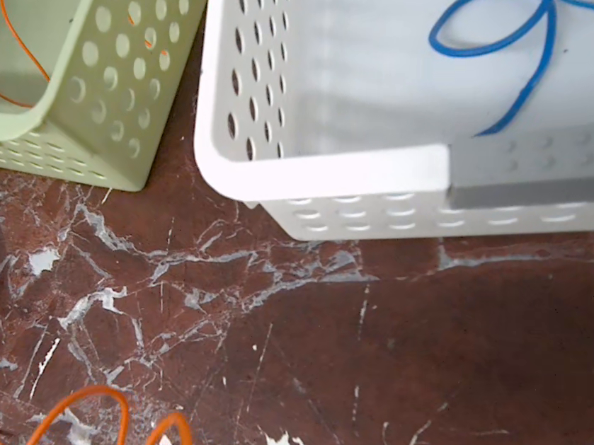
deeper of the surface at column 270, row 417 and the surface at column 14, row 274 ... The surface at column 14, row 274.
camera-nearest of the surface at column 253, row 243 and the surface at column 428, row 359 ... The surface at column 428, row 359.
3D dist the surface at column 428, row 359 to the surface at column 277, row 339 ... 56 mm.
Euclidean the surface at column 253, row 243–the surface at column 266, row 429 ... 74 mm.
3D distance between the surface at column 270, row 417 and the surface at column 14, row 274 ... 164 mm.
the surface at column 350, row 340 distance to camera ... 194 mm.
